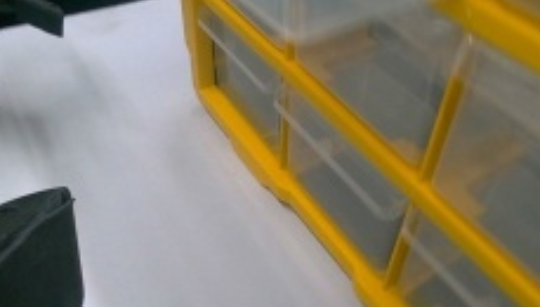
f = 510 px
If you stretched a string from the surface at [199, 64] straight to the surface at [60, 147], how long would it be in meters? Number only. 0.137
Looking at this photo, is the surface at [199, 64] farther from the camera than the surface at [114, 284]? (yes/no) yes
Which one is more distant from the lens: the surface at [503, 194] or the surface at [60, 147]? surface at [60, 147]
Need depth of the surface at [300, 164] from the camera. I need it in meters. Number only. 0.359
From where this photo was taken, how far away is the surface at [112, 244] in meters? Number only. 0.365
Give the 3D distance separating the surface at [300, 164] and the surface at [503, 194]. I need it in meters. Number only. 0.168
Camera distance of the surface at [413, 190] in meters? Number only. 0.249
